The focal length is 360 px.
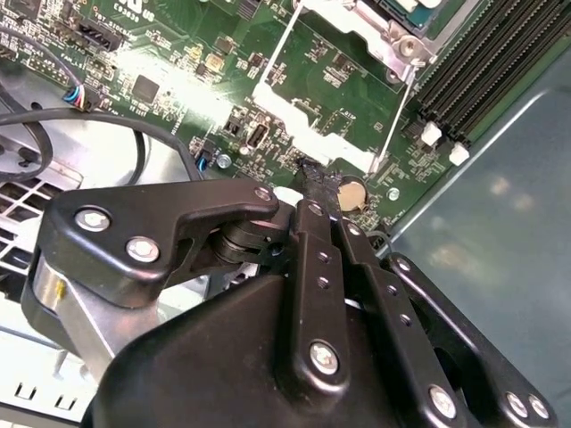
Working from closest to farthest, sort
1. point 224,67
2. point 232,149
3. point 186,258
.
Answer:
point 186,258 < point 224,67 < point 232,149

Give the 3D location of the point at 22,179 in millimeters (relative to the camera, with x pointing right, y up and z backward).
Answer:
(-144, 18, -193)

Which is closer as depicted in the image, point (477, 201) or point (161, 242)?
point (161, 242)

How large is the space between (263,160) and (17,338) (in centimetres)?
14.1

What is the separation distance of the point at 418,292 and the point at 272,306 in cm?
5.3

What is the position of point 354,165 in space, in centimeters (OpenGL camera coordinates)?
(4.0, 2.6, -19.9)

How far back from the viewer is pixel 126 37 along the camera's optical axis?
163 mm

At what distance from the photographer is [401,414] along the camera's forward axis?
6.6 cm

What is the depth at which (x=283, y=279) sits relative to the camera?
0.289ft

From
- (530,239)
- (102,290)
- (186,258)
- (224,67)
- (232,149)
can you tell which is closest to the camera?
(102,290)

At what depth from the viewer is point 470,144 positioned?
0.18m

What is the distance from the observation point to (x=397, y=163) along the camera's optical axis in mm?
201

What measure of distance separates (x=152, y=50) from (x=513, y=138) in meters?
0.18

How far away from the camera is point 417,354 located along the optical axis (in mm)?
74

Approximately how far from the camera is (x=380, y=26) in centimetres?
15.7

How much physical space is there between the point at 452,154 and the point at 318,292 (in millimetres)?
137

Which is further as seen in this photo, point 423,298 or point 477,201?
point 477,201

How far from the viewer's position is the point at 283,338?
6.7 cm

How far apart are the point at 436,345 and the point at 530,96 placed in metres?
0.15

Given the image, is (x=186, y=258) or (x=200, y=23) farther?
(x=200, y=23)

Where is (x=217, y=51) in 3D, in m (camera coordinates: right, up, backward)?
(-0.032, 0.076, -0.167)

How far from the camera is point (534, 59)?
0.17 m
